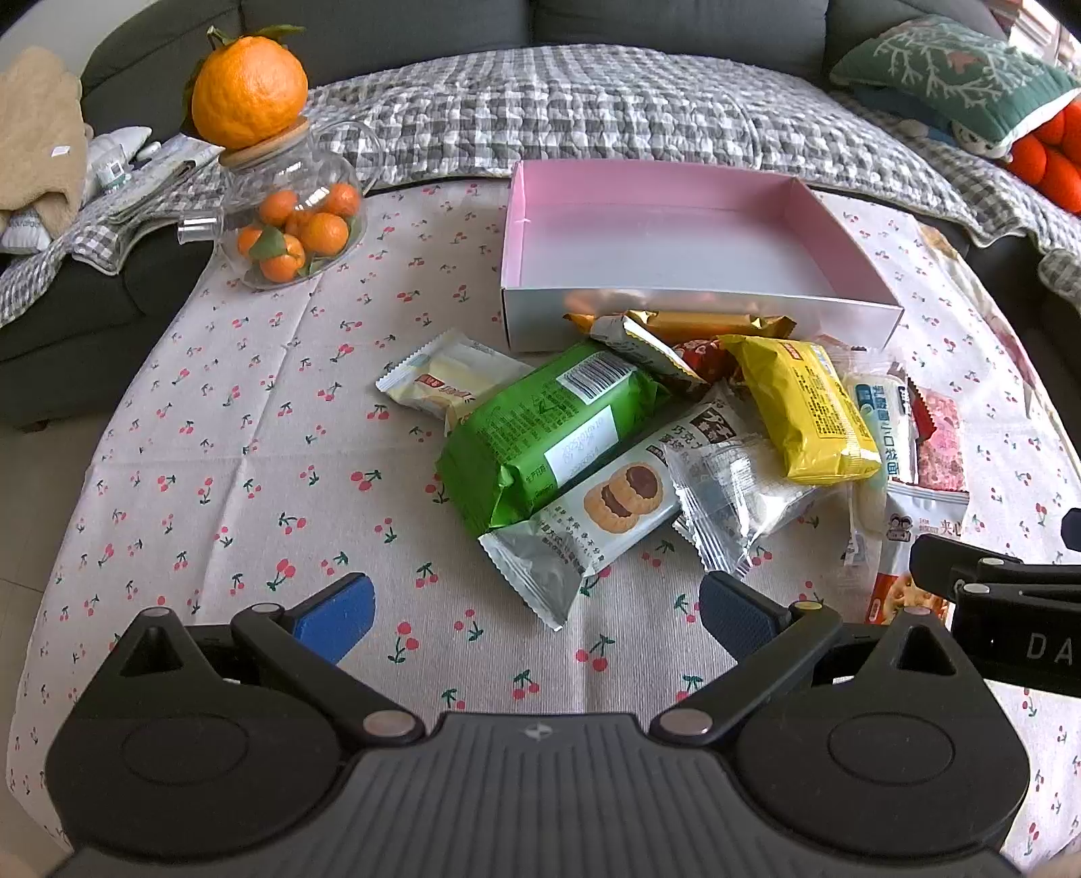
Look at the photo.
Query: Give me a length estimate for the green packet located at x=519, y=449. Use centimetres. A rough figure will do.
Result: 10 cm
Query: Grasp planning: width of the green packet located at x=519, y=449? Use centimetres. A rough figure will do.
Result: 5 cm
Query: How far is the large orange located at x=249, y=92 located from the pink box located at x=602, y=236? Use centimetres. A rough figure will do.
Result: 30 cm
